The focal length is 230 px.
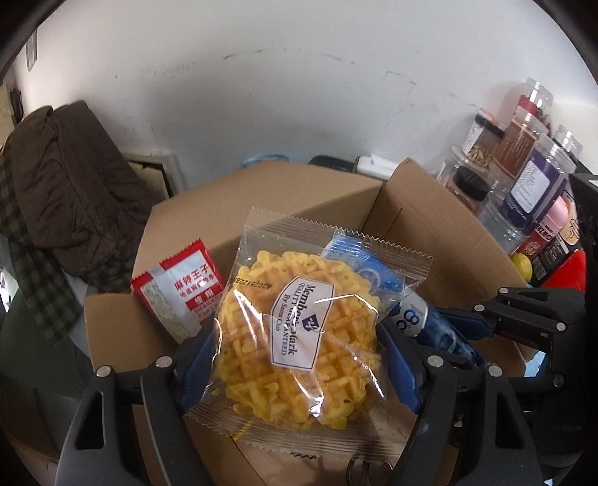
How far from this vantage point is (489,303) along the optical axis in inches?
4.13

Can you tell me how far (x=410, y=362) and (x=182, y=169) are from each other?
721 mm

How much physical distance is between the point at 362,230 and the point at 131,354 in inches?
9.85

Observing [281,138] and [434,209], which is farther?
[281,138]

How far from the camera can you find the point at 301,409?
72mm

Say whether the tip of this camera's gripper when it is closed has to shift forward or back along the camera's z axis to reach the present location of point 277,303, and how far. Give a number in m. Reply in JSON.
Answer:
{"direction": "back", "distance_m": 0.043}

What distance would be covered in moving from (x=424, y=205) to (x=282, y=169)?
19.8 cm

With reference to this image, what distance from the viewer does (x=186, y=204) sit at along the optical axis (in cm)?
26.1

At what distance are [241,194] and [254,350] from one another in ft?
0.624

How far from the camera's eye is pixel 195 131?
1.569 feet

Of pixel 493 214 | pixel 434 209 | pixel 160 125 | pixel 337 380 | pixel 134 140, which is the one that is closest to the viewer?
pixel 337 380

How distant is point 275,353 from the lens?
0.079 m

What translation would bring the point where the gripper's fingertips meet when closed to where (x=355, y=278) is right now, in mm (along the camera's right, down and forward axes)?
(28, -23, -25)

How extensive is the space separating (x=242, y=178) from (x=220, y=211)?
128 millimetres

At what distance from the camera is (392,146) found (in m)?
0.369

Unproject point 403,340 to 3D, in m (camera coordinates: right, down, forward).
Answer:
(0.045, 0.037, 0.085)

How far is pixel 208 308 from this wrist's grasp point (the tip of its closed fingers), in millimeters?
62

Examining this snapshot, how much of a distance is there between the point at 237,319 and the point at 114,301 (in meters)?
0.088

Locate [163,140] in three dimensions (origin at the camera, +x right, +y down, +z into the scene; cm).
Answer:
(-39.0, -32.6, 52.5)

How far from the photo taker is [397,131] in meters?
0.343

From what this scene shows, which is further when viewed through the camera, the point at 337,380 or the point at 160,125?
the point at 160,125

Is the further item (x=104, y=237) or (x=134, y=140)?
(x=134, y=140)

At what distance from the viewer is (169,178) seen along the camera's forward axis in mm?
621

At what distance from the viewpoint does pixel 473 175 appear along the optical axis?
248 millimetres

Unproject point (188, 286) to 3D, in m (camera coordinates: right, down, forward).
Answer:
(-0.072, 0.022, 0.138)

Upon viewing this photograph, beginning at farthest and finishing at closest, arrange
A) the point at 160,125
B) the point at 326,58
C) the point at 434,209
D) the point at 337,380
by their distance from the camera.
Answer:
1. the point at 160,125
2. the point at 326,58
3. the point at 434,209
4. the point at 337,380

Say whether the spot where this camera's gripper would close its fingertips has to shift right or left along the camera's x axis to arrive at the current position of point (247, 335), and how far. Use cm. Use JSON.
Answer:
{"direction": "left", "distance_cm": 1.9}
